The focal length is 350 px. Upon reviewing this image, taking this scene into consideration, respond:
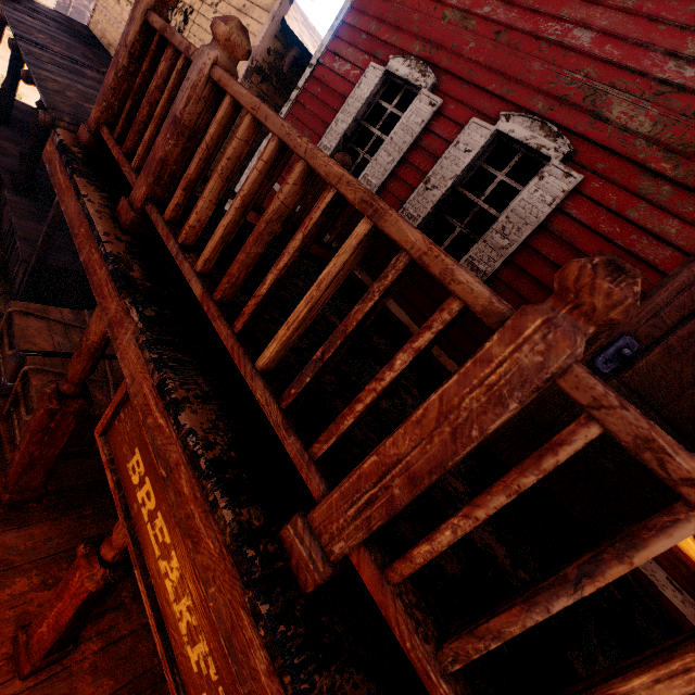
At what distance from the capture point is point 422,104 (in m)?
4.43

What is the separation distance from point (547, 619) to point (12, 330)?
6.51 metres

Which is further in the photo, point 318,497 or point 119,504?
point 119,504

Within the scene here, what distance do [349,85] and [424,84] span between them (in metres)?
1.36

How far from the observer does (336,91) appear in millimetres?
5352

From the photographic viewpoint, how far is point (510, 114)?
12.5 ft

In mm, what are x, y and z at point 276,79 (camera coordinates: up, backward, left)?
(5317, -6902, 1413)

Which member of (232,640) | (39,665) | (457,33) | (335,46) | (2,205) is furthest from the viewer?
(2,205)

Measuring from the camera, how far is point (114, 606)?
3748 millimetres

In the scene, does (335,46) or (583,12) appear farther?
(335,46)

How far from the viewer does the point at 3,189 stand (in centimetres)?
824

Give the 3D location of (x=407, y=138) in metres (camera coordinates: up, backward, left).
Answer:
(2.72, -4.52, -0.78)

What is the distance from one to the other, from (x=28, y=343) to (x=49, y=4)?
33585 millimetres

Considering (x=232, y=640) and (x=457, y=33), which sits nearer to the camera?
(x=232, y=640)

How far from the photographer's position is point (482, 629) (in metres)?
0.78

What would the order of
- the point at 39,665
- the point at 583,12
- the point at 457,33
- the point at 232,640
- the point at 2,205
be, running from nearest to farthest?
the point at 232,640 < the point at 39,665 < the point at 583,12 < the point at 457,33 < the point at 2,205

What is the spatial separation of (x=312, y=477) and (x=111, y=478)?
1054 mm

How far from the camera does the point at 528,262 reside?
11.9ft

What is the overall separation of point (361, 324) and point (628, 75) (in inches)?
169

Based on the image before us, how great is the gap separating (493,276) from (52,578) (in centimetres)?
564

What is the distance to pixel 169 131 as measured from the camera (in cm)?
170

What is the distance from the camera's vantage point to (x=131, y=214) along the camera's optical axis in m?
1.81

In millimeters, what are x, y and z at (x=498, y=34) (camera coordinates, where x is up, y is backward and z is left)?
(3641, -4039, -1761)
